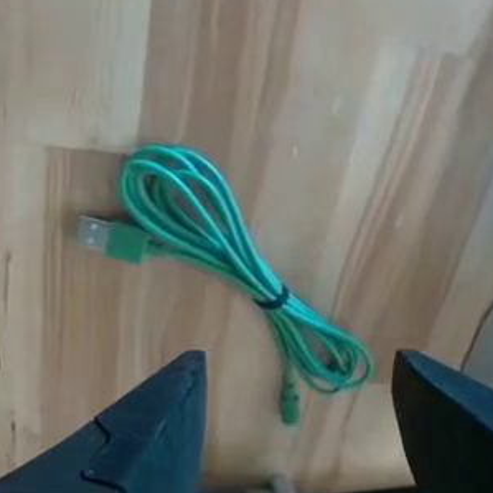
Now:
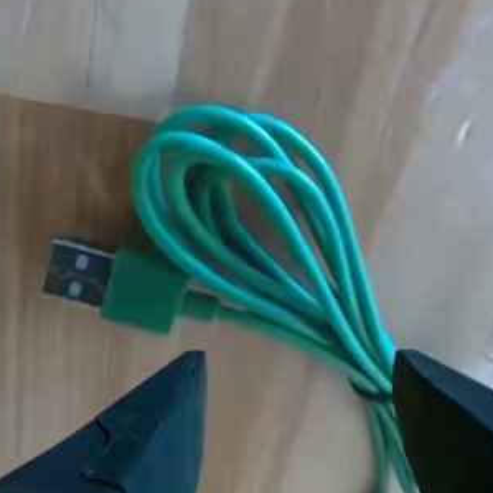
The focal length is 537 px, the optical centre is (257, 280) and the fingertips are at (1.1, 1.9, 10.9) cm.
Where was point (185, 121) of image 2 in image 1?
[144, 154]
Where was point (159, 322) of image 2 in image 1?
[134, 257]
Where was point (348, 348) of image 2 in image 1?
[242, 273]
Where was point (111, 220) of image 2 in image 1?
[109, 203]
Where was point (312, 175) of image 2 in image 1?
[210, 175]
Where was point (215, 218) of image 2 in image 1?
[162, 202]
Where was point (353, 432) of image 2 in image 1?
[261, 332]
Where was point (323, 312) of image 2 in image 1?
[223, 250]
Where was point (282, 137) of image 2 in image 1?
[191, 157]
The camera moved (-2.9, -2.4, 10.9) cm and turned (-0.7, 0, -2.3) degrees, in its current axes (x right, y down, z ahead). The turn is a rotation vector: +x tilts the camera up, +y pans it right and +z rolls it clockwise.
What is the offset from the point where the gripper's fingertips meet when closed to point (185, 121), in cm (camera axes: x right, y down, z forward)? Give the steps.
Same point in image 1: (144, 154)
Lens distortion: small
Without the rotation = (144, 154) rotated by (0.7, 0, 2.3) degrees = (149, 143)
Shift in x = 149 - 185 = -36 px
Pixels from centre = 149 - 257 = -108 px
Depth = (focal length * move right - pixels from centre * move ahead) / shift = (537 * (-2.9) - (-108) * 10.9) / (-36) = (-1557.3 - (-1177.2)) / (-36) = -380.1 / (-36) = 10.6 cm
Right of the camera = (x - centre x) * depth / focal length = (185 - 257) * 10.6 / 537 = -1.4 cm
Down from the camera = (y - centre y) * depth / focal length = (121 - 280) * 10.6 / 537 = -3.1 cm
Offset = (right, down, depth) - fingertips = (-1.4, -3.1, 10.6) - (1.1, 1.9, 10.9) = (-2.5, -5.0, -0.3) cm
Between the fingers? no
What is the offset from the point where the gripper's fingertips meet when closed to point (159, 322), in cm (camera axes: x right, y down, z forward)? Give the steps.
Same point in image 1: (134, 257)
Lens distortion: small
Without the rotation = (134, 257) rotated by (0.7, 0, 2.3) degrees = (135, 246)
Shift in y = 246 - 322 = -76 px
Pixels from centre = 246 - 280 = -34 px
Depth = (focal length * move down - pixels from centre * move ahead) / shift = (537 * (-2.4) - (-34) * 10.9) / (-76) = (-1288.8 - (-370.6)) / (-76) = -918.2 / (-76) = 12.1 cm
Right of the camera = (x - centre x) * depth / focal length = (159 - 257) * 12.1 / 537 = -2.2 cm
Down from the camera = (y - centre y) * depth / focal length = (322 - 280) * 12.1 / 537 = 0.9 cm
Offset = (right, down, depth) - fingertips = (-2.2, 0.9, 12.1) - (1.1, 1.9, 10.9) = (-3.3, -1.0, 1.2) cm
Between the fingers? maybe
